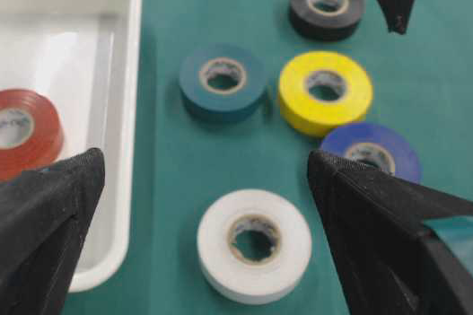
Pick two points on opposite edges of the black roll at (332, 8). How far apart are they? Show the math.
Actual span ≈ 6.4 cm
Edges: (290, 4), (362, 12)
Span in the image = √((362 - 290)² + (12 - 4)²) = 72 px
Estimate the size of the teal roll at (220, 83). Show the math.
Actual span ≈ 6.9 cm
Edges: (179, 83), (265, 83)
Span in the image = 265 - 179 = 86 px
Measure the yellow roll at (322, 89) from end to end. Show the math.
Actual span ≈ 7.7 cm
Edges: (280, 108), (364, 72)
Span in the image = √((364 - 280)² + (108 - 72)²) = 91 px
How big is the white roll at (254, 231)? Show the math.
Actual span ≈ 7.9 cm
Edges: (254, 189), (254, 303)
Span in the image = 303 - 189 = 114 px
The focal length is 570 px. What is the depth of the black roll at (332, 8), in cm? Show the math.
Depth = focal length · actual span / span in the image = 570 · 6.4 / 72 = 50.7 cm
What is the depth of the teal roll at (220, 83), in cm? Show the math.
Depth = focal length · actual span / span in the image = 570 · 6.9 / 86 = 45.7 cm
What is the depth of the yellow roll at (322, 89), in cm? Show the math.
Depth = focal length · actual span / span in the image = 570 · 7.7 / 91 = 48.2 cm
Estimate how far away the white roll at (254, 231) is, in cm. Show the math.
Depth = focal length · actual span / span in the image = 570 · 7.9 / 114 = 39.5 cm
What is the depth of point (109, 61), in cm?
49.6
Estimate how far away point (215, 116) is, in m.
0.45
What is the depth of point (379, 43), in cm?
51.3
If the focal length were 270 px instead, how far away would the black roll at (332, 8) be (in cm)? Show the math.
Depth = focal length · actual span / span in the image = 270 · 6.4 / 72 = 24.0 cm
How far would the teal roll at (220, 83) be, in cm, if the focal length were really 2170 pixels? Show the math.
Depth = focal length · actual span / span in the image = 2170 · 6.9 / 86 = 174.1 cm
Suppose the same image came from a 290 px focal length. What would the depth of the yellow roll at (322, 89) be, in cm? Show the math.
Depth = focal length · actual span / span in the image = 290 · 7.7 / 91 = 24.5 cm
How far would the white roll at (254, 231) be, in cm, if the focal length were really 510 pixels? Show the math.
Depth = focal length · actual span / span in the image = 510 · 7.9 / 114 = 35.3 cm
